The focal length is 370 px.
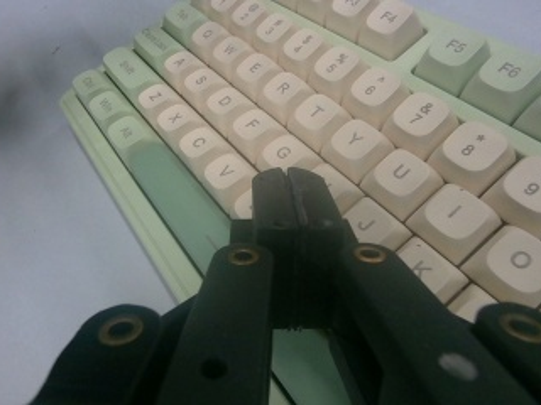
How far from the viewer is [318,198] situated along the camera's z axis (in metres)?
0.088

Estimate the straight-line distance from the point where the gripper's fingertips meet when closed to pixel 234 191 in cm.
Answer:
2.2

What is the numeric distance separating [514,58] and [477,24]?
8.2 centimetres

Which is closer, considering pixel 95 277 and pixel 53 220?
pixel 95 277

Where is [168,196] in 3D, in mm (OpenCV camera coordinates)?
(-36, -2, 130)

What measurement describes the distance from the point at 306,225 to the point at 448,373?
38 millimetres

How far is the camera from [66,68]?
238mm

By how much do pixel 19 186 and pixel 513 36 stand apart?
10.04 inches

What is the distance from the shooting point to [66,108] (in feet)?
0.586

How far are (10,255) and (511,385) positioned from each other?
19.6cm

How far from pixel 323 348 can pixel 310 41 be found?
11.3 cm

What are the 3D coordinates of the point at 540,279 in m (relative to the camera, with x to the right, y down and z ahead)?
(0.064, 0.018, 0.088)

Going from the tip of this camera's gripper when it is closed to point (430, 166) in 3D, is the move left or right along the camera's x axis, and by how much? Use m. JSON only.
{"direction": "right", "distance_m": 0.043}

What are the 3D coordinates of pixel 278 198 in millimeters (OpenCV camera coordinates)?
(2, -1, 89)

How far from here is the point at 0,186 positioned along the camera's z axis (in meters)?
0.194

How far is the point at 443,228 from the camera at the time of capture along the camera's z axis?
10.0cm

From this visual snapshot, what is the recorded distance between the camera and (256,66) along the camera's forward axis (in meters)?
0.149

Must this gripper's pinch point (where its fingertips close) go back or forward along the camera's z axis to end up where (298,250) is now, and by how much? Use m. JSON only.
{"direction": "back", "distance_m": 0.034}

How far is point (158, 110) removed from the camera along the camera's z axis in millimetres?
151

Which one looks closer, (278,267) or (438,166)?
(278,267)

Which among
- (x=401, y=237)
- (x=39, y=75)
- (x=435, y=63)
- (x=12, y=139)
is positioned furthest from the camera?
(x=39, y=75)

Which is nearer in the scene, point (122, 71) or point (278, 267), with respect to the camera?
point (278, 267)

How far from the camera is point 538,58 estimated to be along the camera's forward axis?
110 millimetres

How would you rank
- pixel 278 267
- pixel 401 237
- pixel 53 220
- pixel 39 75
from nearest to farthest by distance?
pixel 278 267 → pixel 401 237 → pixel 53 220 → pixel 39 75

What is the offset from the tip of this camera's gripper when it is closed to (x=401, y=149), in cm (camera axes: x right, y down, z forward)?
(3.7, -2.3, 0.6)

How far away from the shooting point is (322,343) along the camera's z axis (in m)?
0.087

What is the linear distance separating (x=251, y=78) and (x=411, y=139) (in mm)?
68
